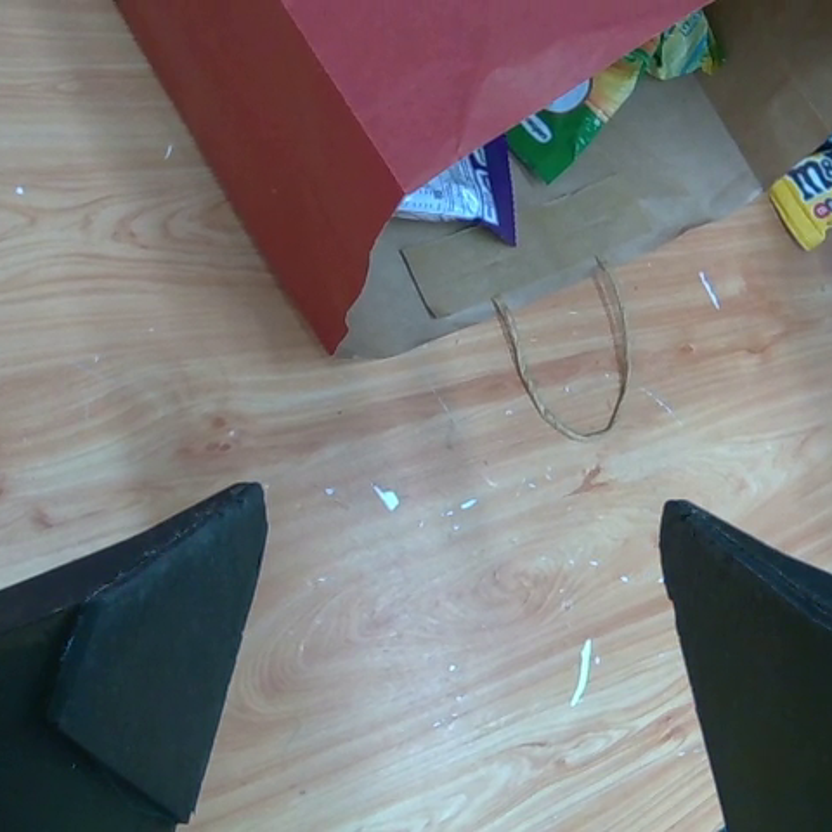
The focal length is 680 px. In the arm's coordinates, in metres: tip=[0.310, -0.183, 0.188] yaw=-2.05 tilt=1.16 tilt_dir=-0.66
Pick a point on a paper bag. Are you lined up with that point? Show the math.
Paper bag: at (323, 108)
Where the gripper would land if lowered straight down: (312, 549)
Gap right in the picture ≈ -0.033 m
Gap up in the picture ≈ 0.116 m
Picture right, in the arm's axes = (cos(yaw), sin(yaw)) = (cos(-2.05), sin(-2.05)) = (-0.461, -0.887)
Picture up, in the arm's axes = (-sin(yaw), cos(yaw)) = (0.887, -0.461)
Move = gap right · picture right + gap up · picture up = -0.033 · (-0.461, -0.887) + 0.116 · (0.887, -0.461) = (0.118, -0.024) m
Target = tip + move = (0.310, -0.183) + (0.118, -0.024) = (0.428, -0.207) m
Distance to move = √(0.118² + (-0.024)²) = 0.120 m
Lined up (within 0.02 m)? 0.120 ≥ 0.02, so no
